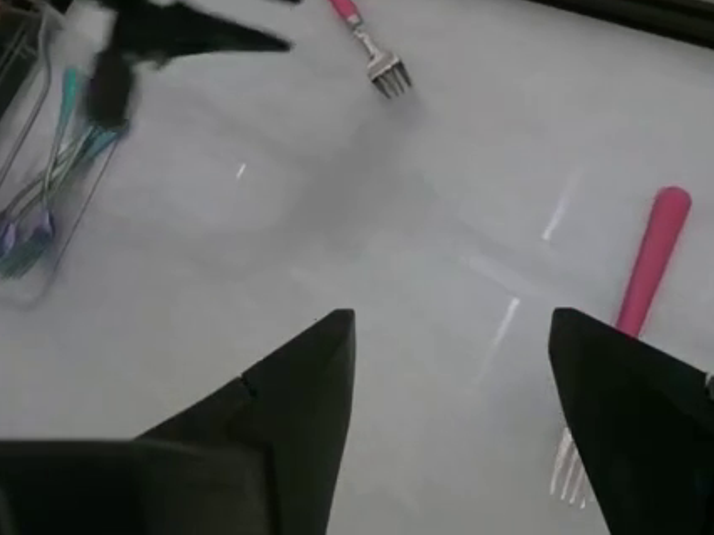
**Which side should I shove the pink handle seen at column 671, row 207 from, right or left, so it slides out of the frame across the closer side edge?**
left

**For a person facing the camera, which one is on their left, the pink handle seen at column 671, row 207 or the fork seen at column 388, row 72?**
the pink handle

**If you cropped rows off the top of the photo one at a time, which of the fork seen at column 388, row 72 or the pink handle seen at column 671, row 207 would disappear first?**
the fork

